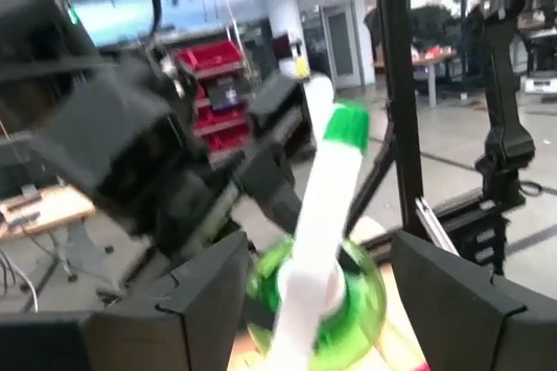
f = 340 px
The green cap near (347, 130) measures 13 mm across.
From where the picture was taken, the bottle near (343, 329) is about 163 mm away.
